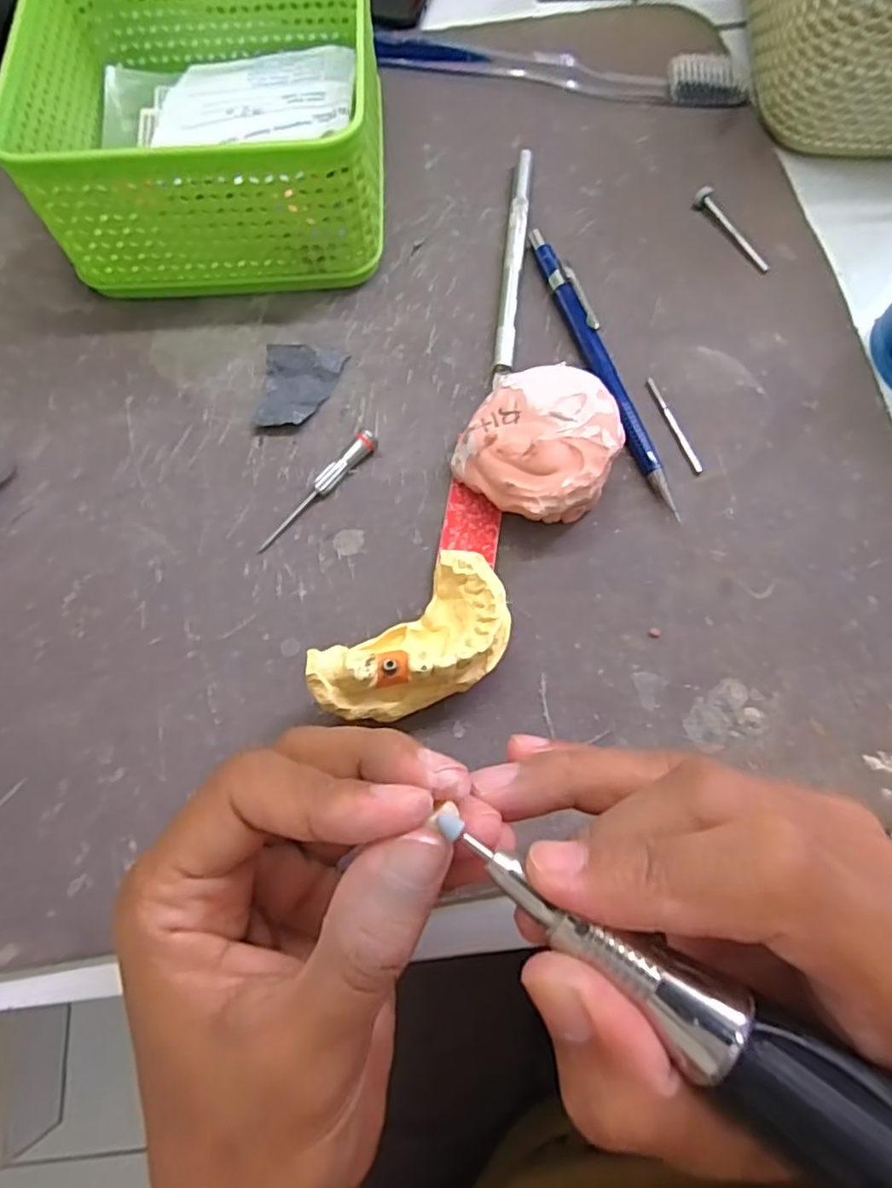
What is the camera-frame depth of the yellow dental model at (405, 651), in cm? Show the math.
Edges: (322, 709), (498, 577)
True size across the view: about 7.1 cm
Size in the image = sqrt((498 - 322)^2 + (709 - 577)^2) = 220 px
Focal length: about 650 px
Distance from the camera = focal length * true size / size in the image = 650 * 7.1 / 220 = 21.0 cm
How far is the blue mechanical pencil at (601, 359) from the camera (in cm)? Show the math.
Edges: (535, 228), (671, 514)
True size across the view: about 12.4 cm
Size in the image = sqrt((671 - 535)^2 + (514 - 228)^2) = 317 px
Distance from the camera = focal length * true size / size in the image = 650 * 12.4 / 317 = 25.4 cm
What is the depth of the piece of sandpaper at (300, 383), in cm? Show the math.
Edges: (265, 359), (348, 359)
True size across the view: about 3.3 cm
Size in the image = 348 - 265 = 83 px
Distance from the camera = focal length * true size / size in the image = 650 * 3.3 / 83 = 25.8 cm
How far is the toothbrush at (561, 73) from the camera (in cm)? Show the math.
Edges: (376, 61), (746, 82)
True size across the view: about 17.4 cm
Size in the image = sqrt((746 - 376)^2 + (82 - 61)^2) = 371 px
Distance from the camera = focal length * true size / size in the image = 650 * 17.4 / 371 = 30.5 cm
